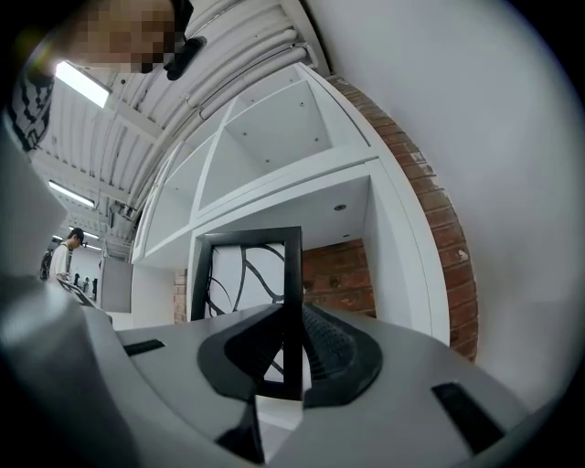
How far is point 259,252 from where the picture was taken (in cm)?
13.3

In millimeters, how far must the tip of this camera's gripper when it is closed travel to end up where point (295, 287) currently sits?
14

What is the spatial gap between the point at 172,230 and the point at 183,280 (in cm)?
30.1

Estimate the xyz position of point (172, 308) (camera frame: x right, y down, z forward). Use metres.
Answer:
(-0.715, 0.444, 0.601)

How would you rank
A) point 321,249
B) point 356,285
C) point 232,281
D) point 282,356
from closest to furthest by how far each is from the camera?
point 282,356, point 232,281, point 356,285, point 321,249

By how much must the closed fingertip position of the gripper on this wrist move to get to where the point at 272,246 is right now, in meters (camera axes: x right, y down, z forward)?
(-0.013, -0.040, 0.026)

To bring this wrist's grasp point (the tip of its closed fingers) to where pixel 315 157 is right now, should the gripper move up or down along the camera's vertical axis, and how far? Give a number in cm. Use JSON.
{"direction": "up", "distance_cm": 12.3}

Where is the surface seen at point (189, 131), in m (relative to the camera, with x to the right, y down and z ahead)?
(-1.075, -1.062, 1.037)

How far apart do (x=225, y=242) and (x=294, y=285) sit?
0.281 ft

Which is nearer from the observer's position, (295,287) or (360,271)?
(295,287)

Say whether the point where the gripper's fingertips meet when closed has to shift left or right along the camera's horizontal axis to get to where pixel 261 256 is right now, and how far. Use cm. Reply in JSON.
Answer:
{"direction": "left", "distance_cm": 2.4}

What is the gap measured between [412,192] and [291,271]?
115mm

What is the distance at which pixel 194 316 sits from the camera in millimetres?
117

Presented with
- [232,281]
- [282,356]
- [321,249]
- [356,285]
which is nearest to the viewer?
[282,356]

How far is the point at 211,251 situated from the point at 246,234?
47 mm

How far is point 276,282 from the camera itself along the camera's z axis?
122mm

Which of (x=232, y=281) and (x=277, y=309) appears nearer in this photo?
(x=277, y=309)

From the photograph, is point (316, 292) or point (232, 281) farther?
point (316, 292)

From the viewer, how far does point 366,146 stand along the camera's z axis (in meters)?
0.099

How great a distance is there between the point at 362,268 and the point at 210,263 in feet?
1.135

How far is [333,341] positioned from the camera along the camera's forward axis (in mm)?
66

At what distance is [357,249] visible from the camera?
35.9 cm

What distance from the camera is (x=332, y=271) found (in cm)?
37.3

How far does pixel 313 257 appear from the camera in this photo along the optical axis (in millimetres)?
407

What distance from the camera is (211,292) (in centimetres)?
12.7

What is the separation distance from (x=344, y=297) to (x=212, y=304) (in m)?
0.324

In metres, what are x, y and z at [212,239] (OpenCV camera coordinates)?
(-0.090, 0.007, 0.142)
